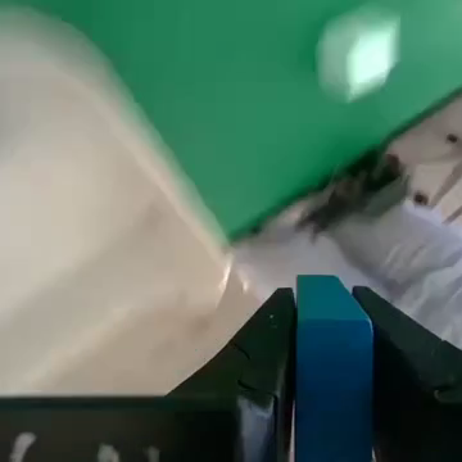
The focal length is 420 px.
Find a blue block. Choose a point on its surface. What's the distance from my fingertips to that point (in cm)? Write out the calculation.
Where the fingertips would meet: pixel (319, 307), depth ~ 11.0 cm
Blue block: pixel (335, 333), depth ~ 7.4 cm
Ahead = object depth - fingertip depth = 7.4 - 11.0 = -3.6 cm
Right of the fingertips ~ 0.0 cm
Down from the fingertips ~ -0.2 cm
Total distance = sqrt(ahead**2 + right**2 + down**2) = sqrt((-3.6)**2 + 0.0**2 + (-0.2)**2) = 3.6 cm
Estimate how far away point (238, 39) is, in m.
0.224
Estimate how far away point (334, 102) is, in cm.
28.5
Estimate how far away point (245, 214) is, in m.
0.304
